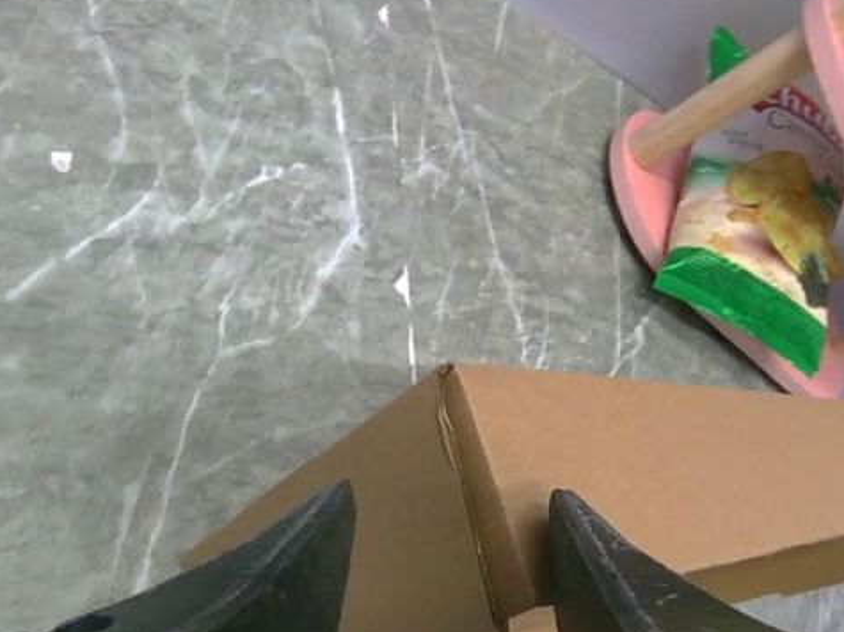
> Find the true width of the chip bag near [752, 261].
Around 5 inches, I'd say.
> What's the depth of the cardboard near [759, 494] in this frame?
Close to 9 inches.
> Can you tell how far the chip bag near [752, 261] is from the camera?
21 inches, roughly.
